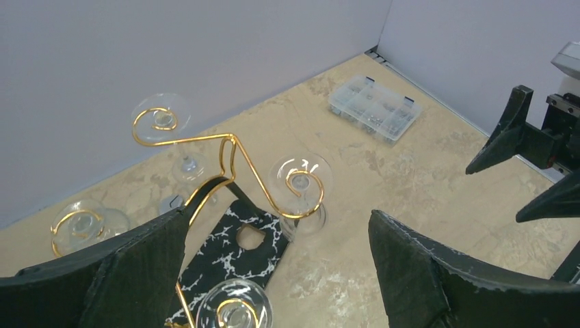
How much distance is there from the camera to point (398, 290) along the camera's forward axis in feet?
0.35

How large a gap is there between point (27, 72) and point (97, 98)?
10.0 cm

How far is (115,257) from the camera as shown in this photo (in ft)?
0.28

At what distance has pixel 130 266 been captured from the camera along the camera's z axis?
0.307 feet

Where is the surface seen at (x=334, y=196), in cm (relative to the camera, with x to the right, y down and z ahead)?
(8.4, 6.4, 62.8)

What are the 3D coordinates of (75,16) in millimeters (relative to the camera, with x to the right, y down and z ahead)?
(-323, -222, 429)

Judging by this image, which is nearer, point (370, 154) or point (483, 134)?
point (370, 154)

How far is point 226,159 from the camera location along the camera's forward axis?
2.231 feet

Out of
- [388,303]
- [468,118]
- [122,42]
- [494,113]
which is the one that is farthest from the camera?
[468,118]

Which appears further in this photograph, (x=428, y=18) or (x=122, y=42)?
(x=428, y=18)

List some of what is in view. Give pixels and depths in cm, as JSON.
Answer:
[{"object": "rack", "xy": [279, 225], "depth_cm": 56.7}]

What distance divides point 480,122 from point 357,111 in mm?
358

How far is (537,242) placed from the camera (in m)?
0.58

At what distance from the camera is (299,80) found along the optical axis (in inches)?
33.03

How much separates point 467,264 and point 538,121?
31.67 inches

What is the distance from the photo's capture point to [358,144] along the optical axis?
0.71m

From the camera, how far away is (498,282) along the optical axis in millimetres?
63

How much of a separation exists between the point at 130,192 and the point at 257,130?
314 millimetres
